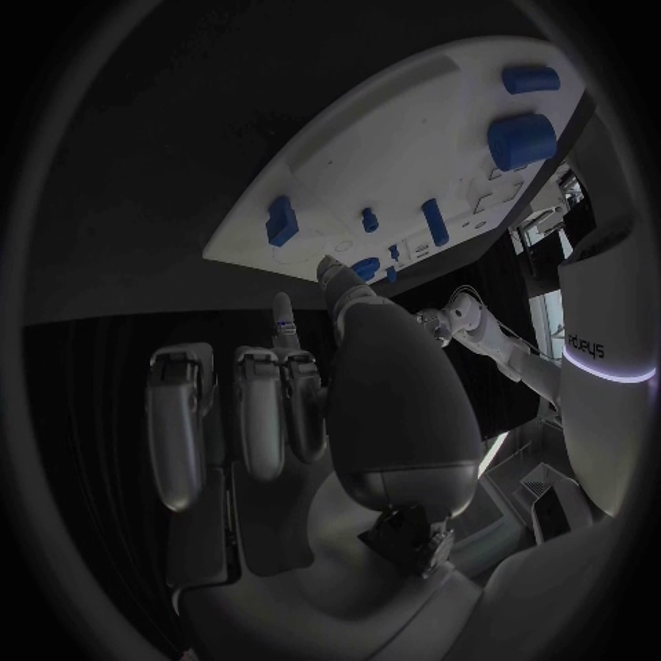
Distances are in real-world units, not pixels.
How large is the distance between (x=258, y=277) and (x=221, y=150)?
0.171m

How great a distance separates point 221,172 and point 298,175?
0.173 feet

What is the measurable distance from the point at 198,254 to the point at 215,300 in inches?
4.58

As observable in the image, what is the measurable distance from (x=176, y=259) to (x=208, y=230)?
49 millimetres

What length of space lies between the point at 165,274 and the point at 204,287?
60mm

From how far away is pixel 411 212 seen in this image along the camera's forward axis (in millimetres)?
164

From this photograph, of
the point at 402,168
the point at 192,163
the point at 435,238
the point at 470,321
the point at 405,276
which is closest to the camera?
the point at 192,163

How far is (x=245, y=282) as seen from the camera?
0.246m

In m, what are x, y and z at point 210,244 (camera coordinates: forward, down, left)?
(0.144, -0.063, 0.108)

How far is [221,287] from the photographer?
0.229 meters

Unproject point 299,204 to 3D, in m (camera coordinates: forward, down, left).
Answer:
(0.136, -0.081, 0.022)

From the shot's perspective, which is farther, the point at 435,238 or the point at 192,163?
the point at 435,238

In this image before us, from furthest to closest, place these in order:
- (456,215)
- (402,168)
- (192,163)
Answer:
(456,215)
(402,168)
(192,163)

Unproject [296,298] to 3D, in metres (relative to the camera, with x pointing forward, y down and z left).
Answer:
(0.388, -0.054, 0.063)

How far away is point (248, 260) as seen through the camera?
18.6cm

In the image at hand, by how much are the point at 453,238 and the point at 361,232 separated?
24.0 centimetres

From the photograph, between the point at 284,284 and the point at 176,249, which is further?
the point at 284,284

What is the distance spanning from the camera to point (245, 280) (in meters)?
0.239

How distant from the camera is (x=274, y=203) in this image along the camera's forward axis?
123 mm

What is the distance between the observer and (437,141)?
0.087 m

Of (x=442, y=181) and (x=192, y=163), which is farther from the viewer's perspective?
(x=442, y=181)

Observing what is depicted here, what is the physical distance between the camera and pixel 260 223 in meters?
0.142

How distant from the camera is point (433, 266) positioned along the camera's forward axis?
1.600 ft
